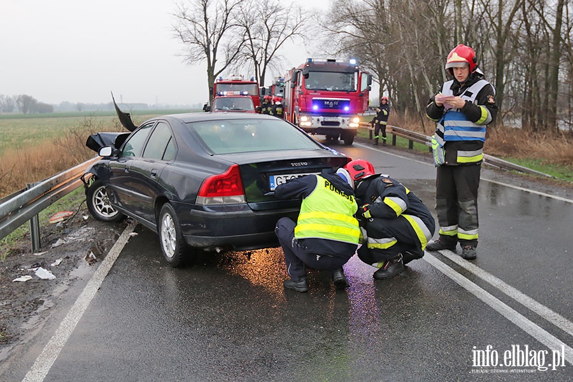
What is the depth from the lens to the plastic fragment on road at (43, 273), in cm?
527.0
